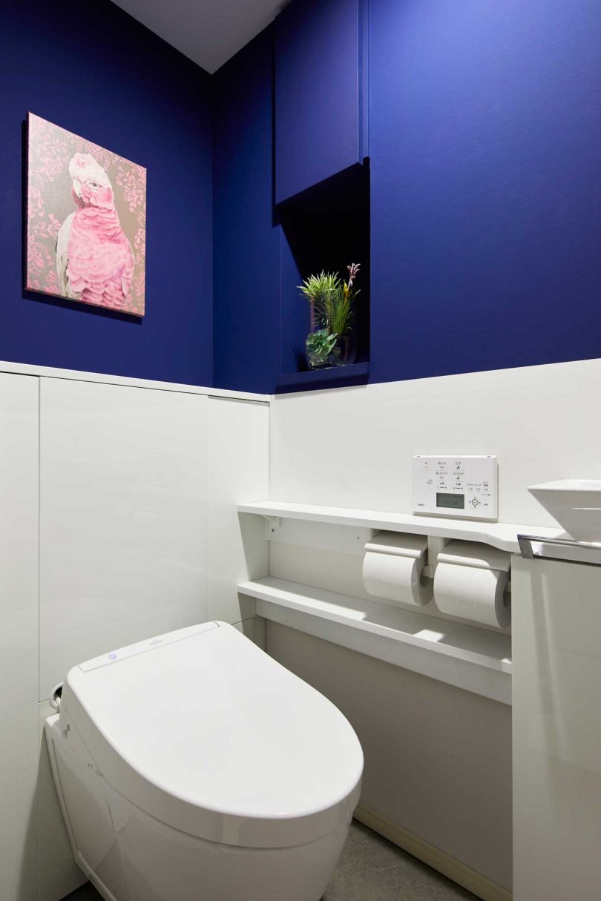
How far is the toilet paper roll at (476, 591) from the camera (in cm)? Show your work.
Edge pixels: (433, 592), (506, 592)
Physical size ≈ 14.8 cm
Size in pixels = 506 - 433 = 73 px
Focal length ≈ 450 px
Distance from the camera = focal length * physical size / size in pixels = 450 * 14.8 / 73 = 91.2 cm
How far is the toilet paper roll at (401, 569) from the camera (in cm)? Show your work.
Edge pixels: (397, 533), (397, 603)
Physical size ≈ 16.3 cm
Size in pixels = 603 - 533 = 70 px
Distance from the camera = focal length * physical size / size in pixels = 450 * 16.3 / 70 = 104.8 cm
